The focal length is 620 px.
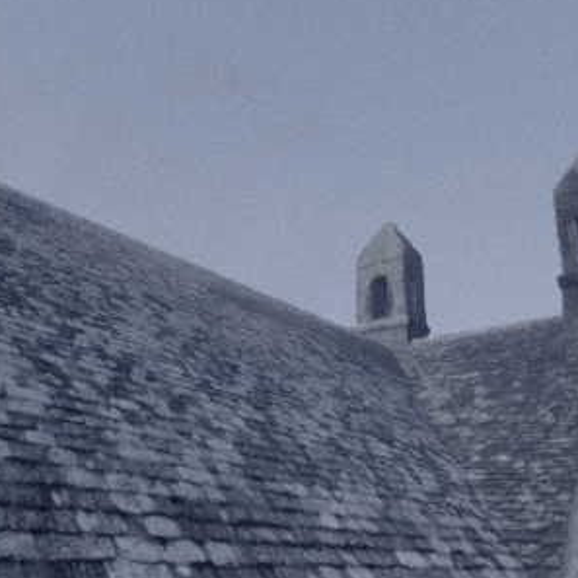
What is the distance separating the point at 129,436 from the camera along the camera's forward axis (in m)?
5.69

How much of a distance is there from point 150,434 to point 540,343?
1125cm

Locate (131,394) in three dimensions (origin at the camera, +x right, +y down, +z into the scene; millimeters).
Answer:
(-1684, 1117, 6431)

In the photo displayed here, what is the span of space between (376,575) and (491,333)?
11.0 m

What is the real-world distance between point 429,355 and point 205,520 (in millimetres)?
12286

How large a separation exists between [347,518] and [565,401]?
6.98 m

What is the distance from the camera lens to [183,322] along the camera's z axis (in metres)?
9.66

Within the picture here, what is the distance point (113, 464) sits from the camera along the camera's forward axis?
517 cm

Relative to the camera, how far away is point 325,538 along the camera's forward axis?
6.34m

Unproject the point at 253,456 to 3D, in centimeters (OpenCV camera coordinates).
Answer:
(-42, 187, 693)

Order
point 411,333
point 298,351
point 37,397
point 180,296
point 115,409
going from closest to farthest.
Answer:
point 37,397
point 115,409
point 180,296
point 298,351
point 411,333

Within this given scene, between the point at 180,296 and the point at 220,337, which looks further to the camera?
the point at 180,296

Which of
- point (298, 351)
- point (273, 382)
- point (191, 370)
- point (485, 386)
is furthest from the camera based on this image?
point (485, 386)

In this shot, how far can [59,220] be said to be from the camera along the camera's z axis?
10715mm

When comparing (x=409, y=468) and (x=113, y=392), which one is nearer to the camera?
(x=113, y=392)

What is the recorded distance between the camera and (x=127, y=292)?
9381 millimetres

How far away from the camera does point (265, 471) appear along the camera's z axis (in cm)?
679

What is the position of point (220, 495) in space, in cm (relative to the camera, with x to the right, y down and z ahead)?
(-66, 194, 581)

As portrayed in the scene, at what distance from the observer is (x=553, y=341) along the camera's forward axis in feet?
47.9

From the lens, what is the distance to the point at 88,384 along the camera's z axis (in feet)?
19.9

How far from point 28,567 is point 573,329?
13324 millimetres

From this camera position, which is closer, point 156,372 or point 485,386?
point 156,372

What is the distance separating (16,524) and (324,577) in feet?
9.61
